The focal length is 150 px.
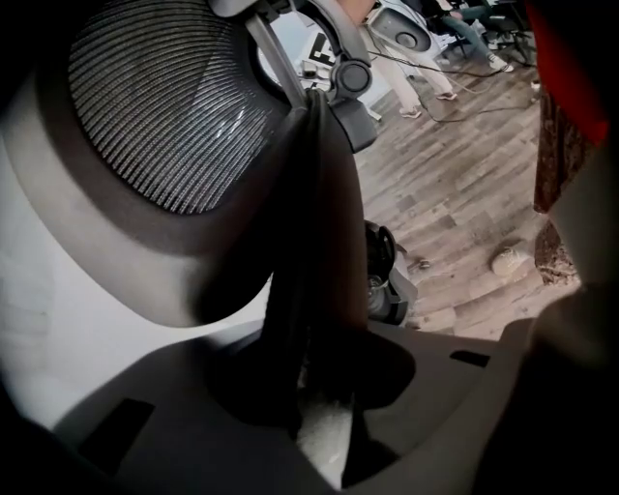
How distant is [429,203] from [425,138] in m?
0.682

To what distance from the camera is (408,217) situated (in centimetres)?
90.2

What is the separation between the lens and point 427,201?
80.7cm

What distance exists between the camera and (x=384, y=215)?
1.065 m

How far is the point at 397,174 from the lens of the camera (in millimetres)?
1048

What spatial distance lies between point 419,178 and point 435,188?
0.163 metres

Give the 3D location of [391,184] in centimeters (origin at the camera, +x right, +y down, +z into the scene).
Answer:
(69.0, -53.1, 108.1)

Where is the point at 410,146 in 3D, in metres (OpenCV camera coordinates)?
(0.903, -0.899, 0.994)

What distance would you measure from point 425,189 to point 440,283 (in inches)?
25.48

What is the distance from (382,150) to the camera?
124.0 centimetres

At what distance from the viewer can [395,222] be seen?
977mm

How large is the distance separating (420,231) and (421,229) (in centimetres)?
1.5

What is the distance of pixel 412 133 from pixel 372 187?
68.1cm

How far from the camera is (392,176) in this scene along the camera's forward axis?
108.7 centimetres

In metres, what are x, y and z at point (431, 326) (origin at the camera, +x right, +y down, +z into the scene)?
(0.674, 0.437, 0.604)

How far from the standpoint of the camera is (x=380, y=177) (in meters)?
1.183

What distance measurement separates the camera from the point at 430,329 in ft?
1.976
